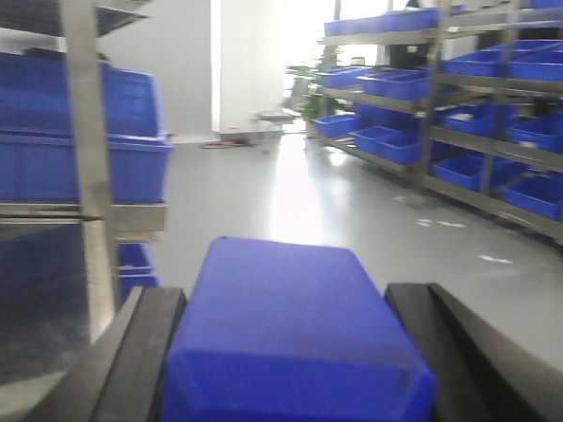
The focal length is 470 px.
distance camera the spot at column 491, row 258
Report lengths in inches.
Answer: 125.8 in, roughly.
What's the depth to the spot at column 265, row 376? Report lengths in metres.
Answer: I'd estimate 0.073 m.
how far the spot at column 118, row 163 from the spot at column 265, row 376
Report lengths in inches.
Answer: It comes to 41.4 in.
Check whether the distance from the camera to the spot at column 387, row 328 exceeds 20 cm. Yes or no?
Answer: No
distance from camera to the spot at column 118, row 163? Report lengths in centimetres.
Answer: The spot at column 118, row 163 sits about 105.0 cm away.
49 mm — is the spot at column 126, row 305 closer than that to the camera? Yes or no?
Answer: No
